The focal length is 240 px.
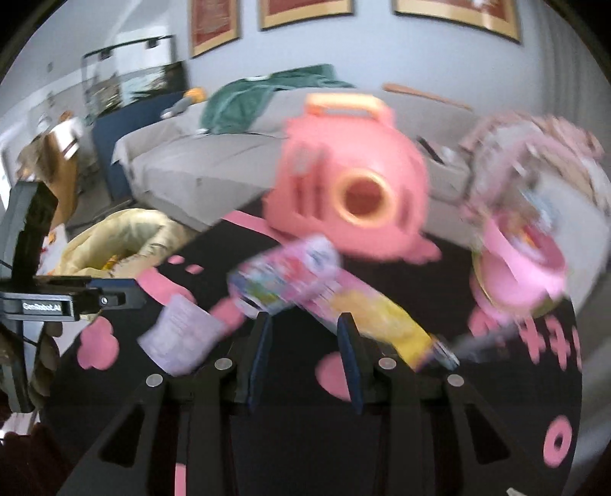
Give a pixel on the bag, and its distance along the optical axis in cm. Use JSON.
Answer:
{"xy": [115, 244], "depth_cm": 36.4}

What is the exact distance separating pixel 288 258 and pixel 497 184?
1.595ft

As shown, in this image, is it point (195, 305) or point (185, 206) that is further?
point (185, 206)

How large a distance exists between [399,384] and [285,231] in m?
0.242

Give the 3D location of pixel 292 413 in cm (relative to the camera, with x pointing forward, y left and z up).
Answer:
(15.0, 0.9, -11.7)

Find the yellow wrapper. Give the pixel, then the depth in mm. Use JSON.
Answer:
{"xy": [382, 324], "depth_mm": 189}

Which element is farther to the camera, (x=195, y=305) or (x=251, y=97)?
(x=251, y=97)

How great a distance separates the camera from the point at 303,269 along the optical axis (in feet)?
0.788

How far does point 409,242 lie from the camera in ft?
0.811

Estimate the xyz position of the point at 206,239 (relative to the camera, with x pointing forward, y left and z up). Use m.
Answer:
(0.326, 0.145, 0.029)

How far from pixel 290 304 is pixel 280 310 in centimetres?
1.2

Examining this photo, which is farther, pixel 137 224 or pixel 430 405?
pixel 137 224

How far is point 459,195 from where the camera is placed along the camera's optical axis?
49.7 centimetres

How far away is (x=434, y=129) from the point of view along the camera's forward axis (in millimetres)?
779

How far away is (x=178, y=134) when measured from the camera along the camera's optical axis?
156.3cm

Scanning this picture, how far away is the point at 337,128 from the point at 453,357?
237mm

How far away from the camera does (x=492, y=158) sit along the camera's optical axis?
14.70 inches

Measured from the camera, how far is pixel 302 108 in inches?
42.24

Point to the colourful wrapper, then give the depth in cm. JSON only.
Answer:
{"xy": [286, 282], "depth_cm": 23.4}

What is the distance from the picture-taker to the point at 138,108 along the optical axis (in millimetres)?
1318
